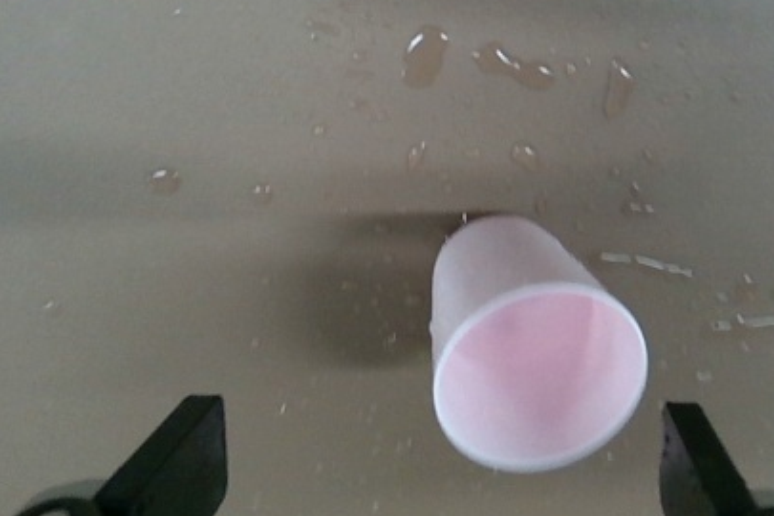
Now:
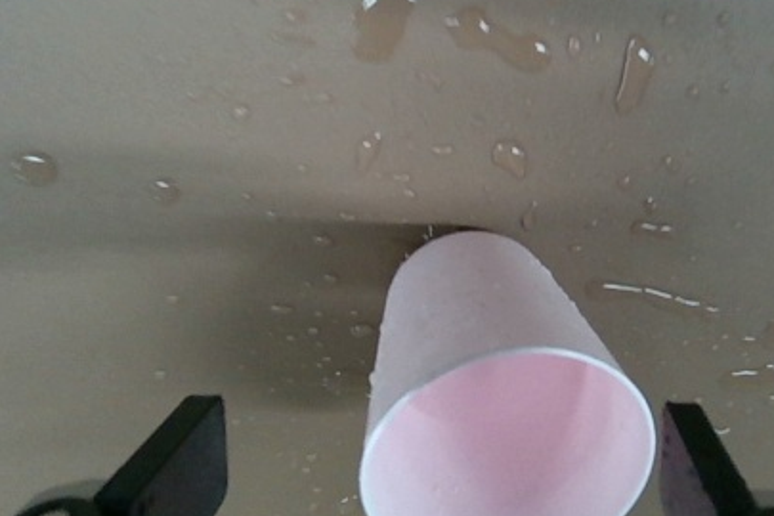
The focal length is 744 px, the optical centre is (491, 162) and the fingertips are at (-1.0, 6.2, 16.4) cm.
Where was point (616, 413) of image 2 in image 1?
[617, 343]
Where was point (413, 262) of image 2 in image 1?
[453, 242]
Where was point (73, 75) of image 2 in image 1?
[195, 108]
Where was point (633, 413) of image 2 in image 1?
[630, 341]
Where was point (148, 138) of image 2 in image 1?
[249, 154]
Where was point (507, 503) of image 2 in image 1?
[537, 417]
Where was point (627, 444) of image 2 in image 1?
[626, 363]
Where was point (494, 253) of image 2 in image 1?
[517, 230]
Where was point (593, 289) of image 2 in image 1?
[594, 260]
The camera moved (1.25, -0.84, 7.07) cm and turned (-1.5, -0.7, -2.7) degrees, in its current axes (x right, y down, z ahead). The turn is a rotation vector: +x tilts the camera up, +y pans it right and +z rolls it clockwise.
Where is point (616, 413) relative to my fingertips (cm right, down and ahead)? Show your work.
Same point in image 1: (617, 343)
Lens distortion: small
Without the rotation = (617, 343) rotated by (1.5, 0.7, 2.7) degrees = (617, 329)
Parallax in y = 329 - 413 = -84 px
Pixels from centre = 329 - 162 = 167 px
Depth = (focal length * move down - pixels from centre * move ahead) / parallax = (744 * (-0.84) - 167 * 7.07) / (-84) = (-624.96 - 1180.69) / (-84) = -1805.65 / (-84) = 21.5 cm
Right of the camera = (x - centre x) * depth / focal length = (616 - 491) * 21.5 / 744 = 3.6 cm
Down from the camera = (y - centre y) * depth / focal length = (413 - 162) * 21.5 / 744 = 7.3 cm
From the fingertips = (right, down, depth) - fingertips = (3.6, 7.3, 21.5) - (-1.0, 6.2, 16.4) = (4.6, 1.1, 5.1) cm
Between the fingers? no
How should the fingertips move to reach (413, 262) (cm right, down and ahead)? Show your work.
Same point in image 1: (453, 242)
Lens distortion: small
Without the rotation = (453, 242) rotated by (1.5, 0.7, 2.7) degrees = (459, 221)
Parallax in x = 459 - 413 = 46 px
Pixels from centre = 459 - 491 = -32 px
Depth = (focal length * move right - pixels from centre * move ahead) / parallax = (744 * 1.25 - (-32) * 7.07) / 46 = (930 - (-226.24)) / 46 = 1156.24 / 46 = 25.1 cm
Right of the camera = (x - centre x) * depth / focal length = (413 - 491) * 25.1 / 744 = -2.6 cm
Down from the camera = (y - centre y) * depth / focal length = (262 - 162) * 25.1 / 744 = 3.4 cm
From the fingertips = (right, down, depth) - fingertips = (-2.6, 3.4, 25.1) - (-1.0, 6.2, 16.4) = (-1.6, -2.8, 8.7) cm
Between the fingers? no
